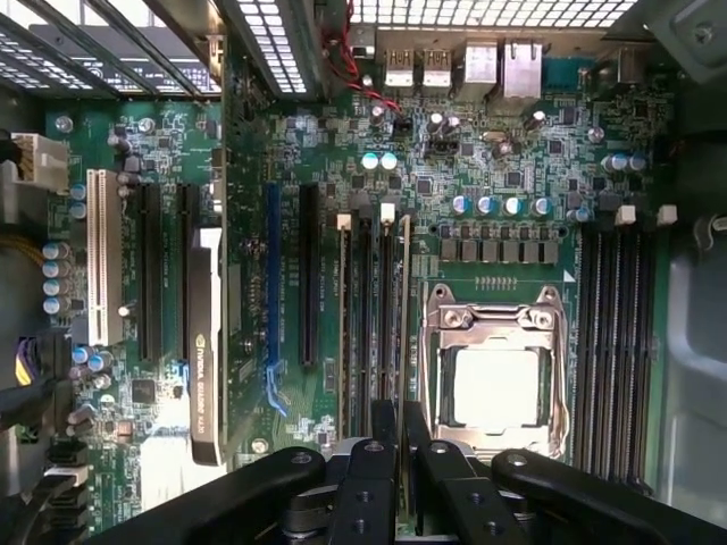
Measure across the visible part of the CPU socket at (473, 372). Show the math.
Physical size: about 7.5 cm
Opposite edges: (420, 372), (563, 372)
Apparent size = 563 - 420 = 143 px
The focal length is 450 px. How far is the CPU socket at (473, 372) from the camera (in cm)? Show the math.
Depth = focal length * physical size / apparent size = 450 * 7.5 / 143 = 23.6 cm
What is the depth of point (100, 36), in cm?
16.1
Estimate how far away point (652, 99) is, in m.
0.227
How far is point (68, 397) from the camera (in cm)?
22.8
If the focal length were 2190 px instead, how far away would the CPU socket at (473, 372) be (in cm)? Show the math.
Depth = focal length * physical size / apparent size = 2190 * 7.5 / 143 = 114.9 cm
